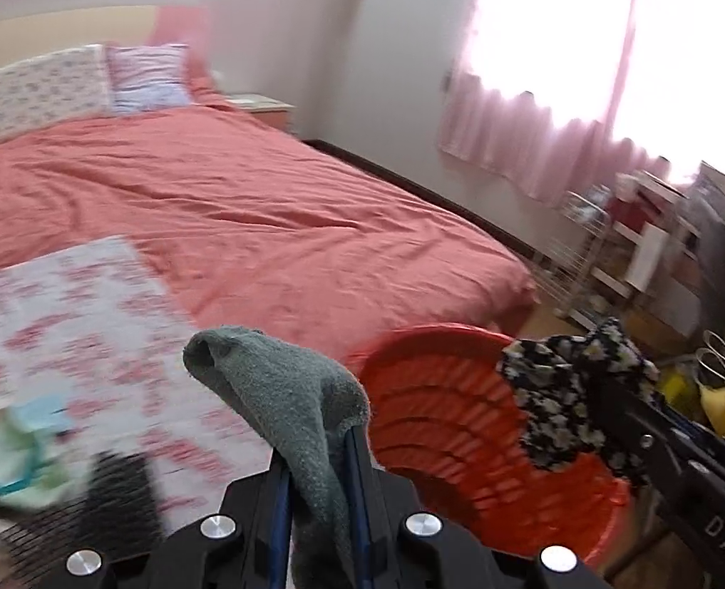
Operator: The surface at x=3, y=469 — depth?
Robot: 17 cm
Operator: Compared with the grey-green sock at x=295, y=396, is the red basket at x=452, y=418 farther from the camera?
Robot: yes
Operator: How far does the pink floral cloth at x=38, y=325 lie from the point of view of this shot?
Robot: 29 cm
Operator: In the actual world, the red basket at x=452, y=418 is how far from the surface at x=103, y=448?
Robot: 37 cm
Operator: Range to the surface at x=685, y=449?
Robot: 10 cm
